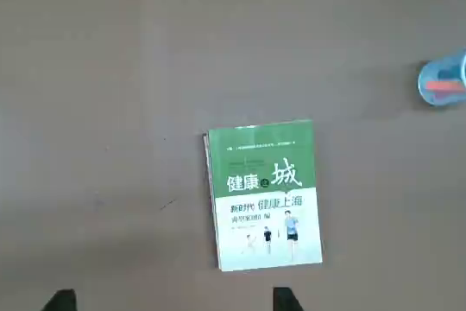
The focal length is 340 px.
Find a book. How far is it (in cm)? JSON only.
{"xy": [259, 164], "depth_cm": 55.4}
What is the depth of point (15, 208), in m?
0.584
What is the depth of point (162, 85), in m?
0.585
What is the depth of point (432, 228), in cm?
61.4
